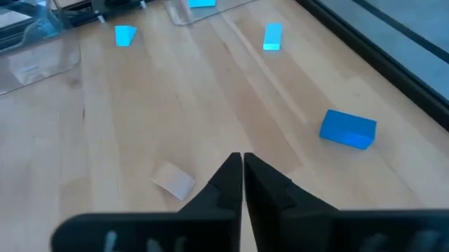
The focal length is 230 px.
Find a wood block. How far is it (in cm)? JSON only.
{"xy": [174, 179], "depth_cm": 29.6}
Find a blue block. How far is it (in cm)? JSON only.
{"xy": [347, 129], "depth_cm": 29.5}
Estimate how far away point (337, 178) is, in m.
0.29
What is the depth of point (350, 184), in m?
0.29
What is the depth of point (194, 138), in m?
0.35
